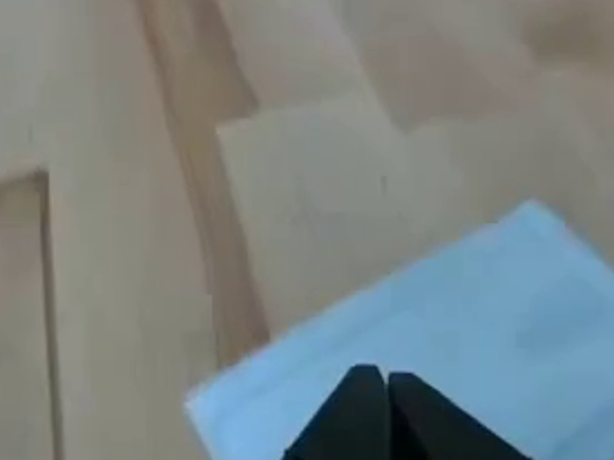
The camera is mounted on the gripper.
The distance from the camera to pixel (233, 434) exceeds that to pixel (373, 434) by 0.05 m.
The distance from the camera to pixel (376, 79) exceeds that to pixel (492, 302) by 0.05 m.
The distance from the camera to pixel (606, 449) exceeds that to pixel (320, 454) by 0.05 m.
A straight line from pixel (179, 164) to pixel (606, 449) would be 0.12 m long.
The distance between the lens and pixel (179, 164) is 0.18 m.
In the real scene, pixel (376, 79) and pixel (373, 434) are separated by 0.13 m, point to point.
